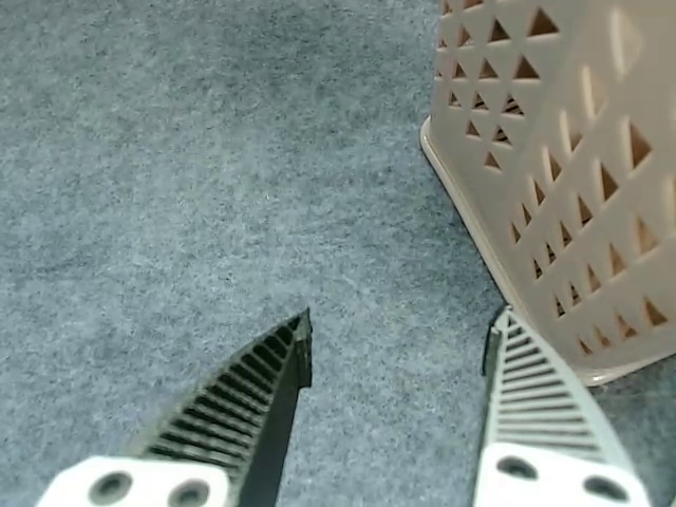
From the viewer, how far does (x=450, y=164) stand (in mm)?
213

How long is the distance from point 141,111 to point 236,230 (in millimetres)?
96

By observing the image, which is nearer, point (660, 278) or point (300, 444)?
point (660, 278)

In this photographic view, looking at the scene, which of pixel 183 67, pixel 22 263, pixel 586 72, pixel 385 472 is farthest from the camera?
pixel 183 67

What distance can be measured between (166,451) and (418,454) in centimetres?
12.7

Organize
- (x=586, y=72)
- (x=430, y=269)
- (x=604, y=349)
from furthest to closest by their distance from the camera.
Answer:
(x=430, y=269), (x=604, y=349), (x=586, y=72)

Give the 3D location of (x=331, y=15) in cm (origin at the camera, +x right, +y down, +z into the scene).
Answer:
(-0.4, -13.8, 27.7)

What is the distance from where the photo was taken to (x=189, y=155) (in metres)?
0.249

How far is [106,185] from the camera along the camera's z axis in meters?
0.248

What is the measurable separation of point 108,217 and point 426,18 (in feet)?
0.663

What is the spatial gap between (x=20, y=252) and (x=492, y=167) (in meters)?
0.225

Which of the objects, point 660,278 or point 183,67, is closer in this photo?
point 660,278

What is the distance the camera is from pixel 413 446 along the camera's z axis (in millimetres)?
186

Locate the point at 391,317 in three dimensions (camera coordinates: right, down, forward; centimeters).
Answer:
(2.3, 2.8, 20.6)

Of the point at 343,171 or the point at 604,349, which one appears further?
the point at 343,171

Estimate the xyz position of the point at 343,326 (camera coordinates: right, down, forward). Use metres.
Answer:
(0.003, 0.032, 0.206)

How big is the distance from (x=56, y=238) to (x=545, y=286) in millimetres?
225

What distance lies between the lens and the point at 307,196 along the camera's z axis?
23.3cm

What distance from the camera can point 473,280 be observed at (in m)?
0.209

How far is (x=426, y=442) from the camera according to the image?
0.186m

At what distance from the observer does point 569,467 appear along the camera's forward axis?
7.0 cm

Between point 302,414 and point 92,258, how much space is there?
12.8cm

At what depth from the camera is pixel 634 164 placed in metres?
0.104
